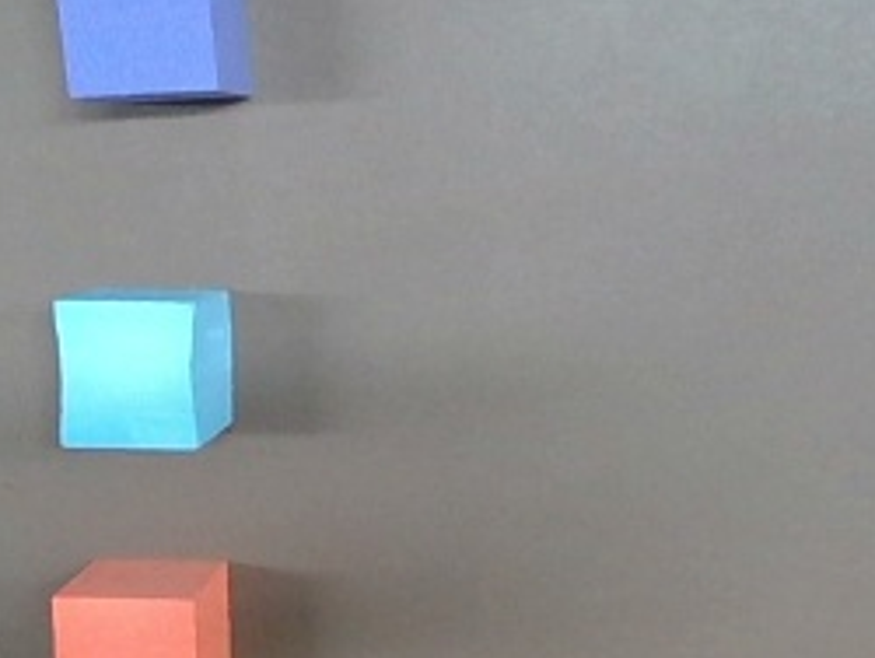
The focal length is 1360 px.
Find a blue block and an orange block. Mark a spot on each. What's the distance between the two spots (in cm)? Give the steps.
Blue block: pixel (152, 15), depth ~ 52.0 cm
Orange block: pixel (145, 652), depth ~ 58.3 cm
Offset across the image ~ 25.4 cm
Depth offset = 58.3 - 52.0 = 6.3 cm
Straight-line distance = sqrt(offset across the image**2 + depth offset**2) = sqrt(25.4**2 + 6.3**2) = 26.2 cm
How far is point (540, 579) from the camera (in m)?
0.635
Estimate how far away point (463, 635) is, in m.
0.642
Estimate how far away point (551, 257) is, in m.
0.599
